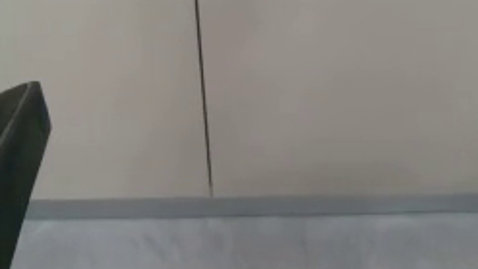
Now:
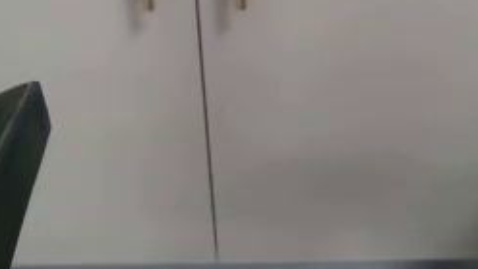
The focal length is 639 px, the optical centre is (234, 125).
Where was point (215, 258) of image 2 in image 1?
[210, 191]
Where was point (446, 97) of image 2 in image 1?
out of view
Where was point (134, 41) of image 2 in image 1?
out of view
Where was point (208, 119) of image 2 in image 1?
[197, 3]
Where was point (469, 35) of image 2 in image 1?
out of view
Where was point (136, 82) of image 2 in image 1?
out of view
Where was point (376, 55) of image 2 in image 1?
out of view
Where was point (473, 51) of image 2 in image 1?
out of view
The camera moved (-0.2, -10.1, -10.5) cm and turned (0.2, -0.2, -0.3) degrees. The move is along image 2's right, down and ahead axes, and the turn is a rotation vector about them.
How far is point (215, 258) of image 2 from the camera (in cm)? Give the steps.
Match in image 1: (210, 191)
Lens distortion: small
Without the rotation = (210, 191) rotated by (-0.2, 0.2, 0.3) degrees = (212, 193)
Shift in y = 193 − 258 = -65 px
Pixels from centre = 193 − 125 = 68 px
Depth = (focal length × move down − pixels from centre × move ahead) ÷ shift = (639 × (-10.1) − 68 × (-10.5)) ÷ (-65) = (-6453.9 − (-714)) ÷ (-65) = -5739.9 ÷ (-65) = 88.3 cm
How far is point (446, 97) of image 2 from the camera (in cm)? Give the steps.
Match in image 1: out of view, so can't triangulate
Depth ≈ 66.6 cm
